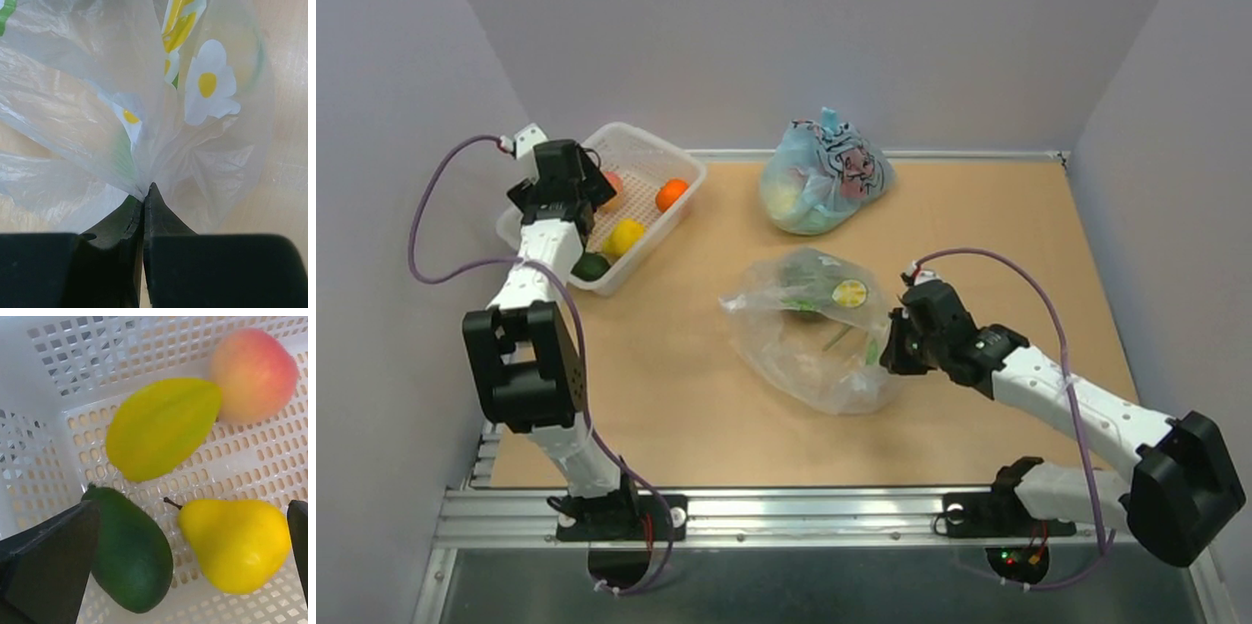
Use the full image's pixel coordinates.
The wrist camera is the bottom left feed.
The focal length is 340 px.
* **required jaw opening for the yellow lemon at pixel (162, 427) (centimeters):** 6.3
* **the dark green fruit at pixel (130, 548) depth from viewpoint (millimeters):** 233
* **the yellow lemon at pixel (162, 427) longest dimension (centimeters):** 9.6
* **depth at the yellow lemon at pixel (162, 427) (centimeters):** 24.7
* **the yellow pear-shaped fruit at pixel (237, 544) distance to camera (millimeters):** 235
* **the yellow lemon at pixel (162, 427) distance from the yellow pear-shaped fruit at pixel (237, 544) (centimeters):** 9.8
